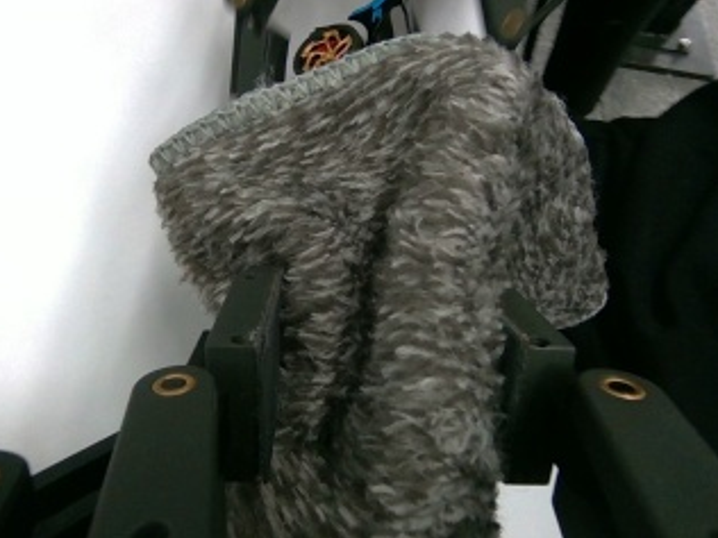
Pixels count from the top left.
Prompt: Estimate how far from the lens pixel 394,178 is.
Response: The camera is separated from pixel 394,178 by 9.1 centimeters.

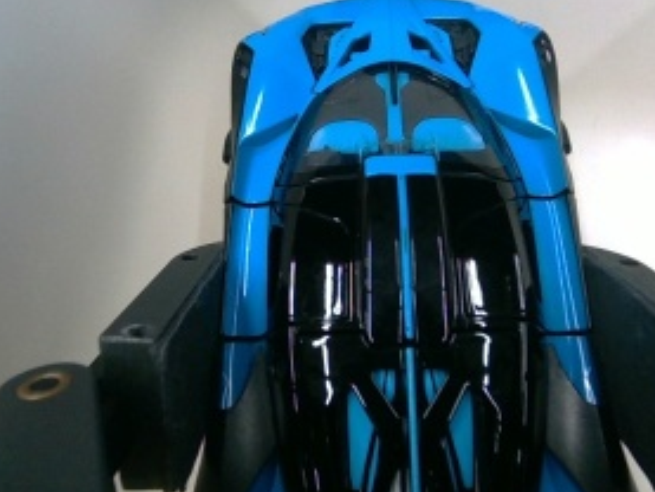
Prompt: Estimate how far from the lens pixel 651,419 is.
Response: The camera is separated from pixel 651,419 by 6.4 centimeters.

